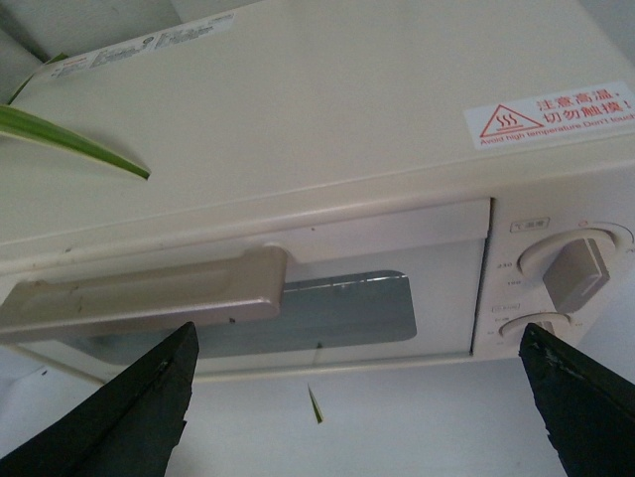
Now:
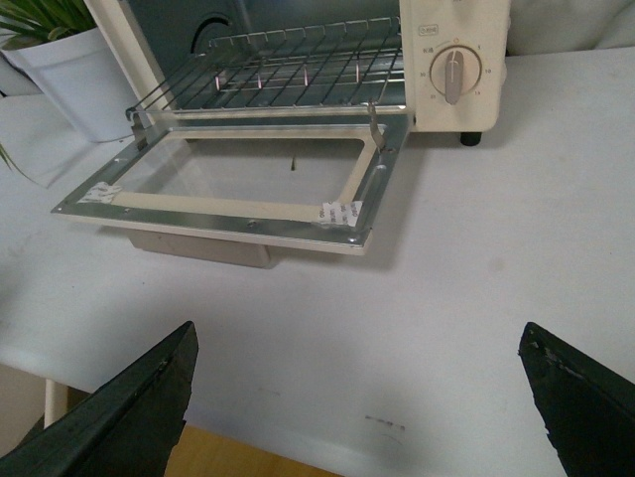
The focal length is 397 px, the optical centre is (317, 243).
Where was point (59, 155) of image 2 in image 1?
out of view
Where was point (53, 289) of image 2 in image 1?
out of view
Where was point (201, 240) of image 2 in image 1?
out of view
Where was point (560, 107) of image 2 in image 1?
hidden
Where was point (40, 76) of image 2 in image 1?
out of view
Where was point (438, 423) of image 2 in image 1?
out of view
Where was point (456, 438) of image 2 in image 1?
out of view
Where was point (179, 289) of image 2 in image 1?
out of view
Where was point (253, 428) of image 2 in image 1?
out of view
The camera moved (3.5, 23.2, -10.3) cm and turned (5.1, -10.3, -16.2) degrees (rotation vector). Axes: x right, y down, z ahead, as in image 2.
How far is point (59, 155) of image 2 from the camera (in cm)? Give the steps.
In image 1: out of view, so can't triangulate
Estimated depth ≈ 54.5 cm
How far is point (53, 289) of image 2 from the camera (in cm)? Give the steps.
In image 1: out of view, so can't triangulate
Estimated depth ≈ 33.7 cm
